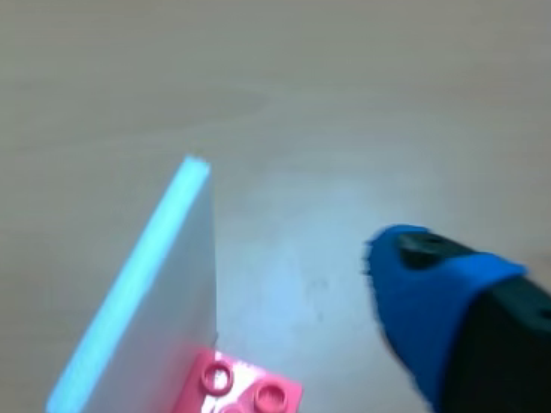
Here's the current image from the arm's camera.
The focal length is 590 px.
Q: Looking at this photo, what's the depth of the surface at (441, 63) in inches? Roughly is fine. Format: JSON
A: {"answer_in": 11}
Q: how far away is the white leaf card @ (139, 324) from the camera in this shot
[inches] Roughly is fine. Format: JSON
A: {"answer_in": 4}
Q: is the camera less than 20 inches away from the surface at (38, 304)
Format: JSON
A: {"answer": true}
